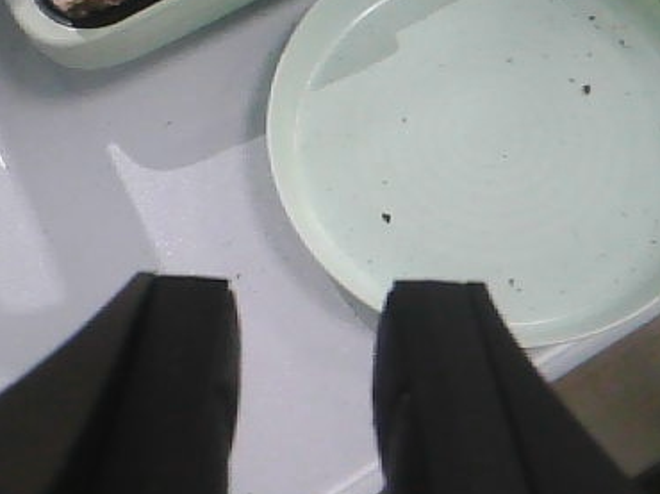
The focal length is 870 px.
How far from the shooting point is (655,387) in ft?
3.546

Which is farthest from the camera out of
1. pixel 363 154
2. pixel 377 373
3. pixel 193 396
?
pixel 363 154

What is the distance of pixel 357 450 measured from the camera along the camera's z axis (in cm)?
34.4

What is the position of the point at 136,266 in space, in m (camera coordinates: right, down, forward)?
(-0.081, 0.008, 0.368)

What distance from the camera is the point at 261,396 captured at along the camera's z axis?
350 millimetres

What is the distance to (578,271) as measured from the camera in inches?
13.72

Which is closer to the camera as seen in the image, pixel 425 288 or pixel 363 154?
pixel 425 288

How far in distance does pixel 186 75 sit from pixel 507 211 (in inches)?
6.10

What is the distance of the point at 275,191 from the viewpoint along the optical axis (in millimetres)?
372

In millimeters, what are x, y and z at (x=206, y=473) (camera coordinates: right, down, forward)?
(-11, 20, 81)

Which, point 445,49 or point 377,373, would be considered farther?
point 445,49

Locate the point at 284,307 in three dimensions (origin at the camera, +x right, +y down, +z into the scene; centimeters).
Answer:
(-1.8, 2.4, 35.8)

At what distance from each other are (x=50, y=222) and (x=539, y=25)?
22.9 centimetres

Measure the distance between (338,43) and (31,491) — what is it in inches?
13.02

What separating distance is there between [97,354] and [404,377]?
32mm

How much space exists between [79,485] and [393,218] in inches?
11.39

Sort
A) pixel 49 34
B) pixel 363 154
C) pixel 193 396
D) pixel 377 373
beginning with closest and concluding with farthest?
pixel 193 396 < pixel 377 373 < pixel 49 34 < pixel 363 154

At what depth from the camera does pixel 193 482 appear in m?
0.079

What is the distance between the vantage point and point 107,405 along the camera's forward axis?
0.086 meters

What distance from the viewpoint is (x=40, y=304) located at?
0.367m

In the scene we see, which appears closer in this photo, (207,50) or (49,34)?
(49,34)

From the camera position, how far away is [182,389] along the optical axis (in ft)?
0.302

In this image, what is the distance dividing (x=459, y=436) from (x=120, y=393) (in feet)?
0.110
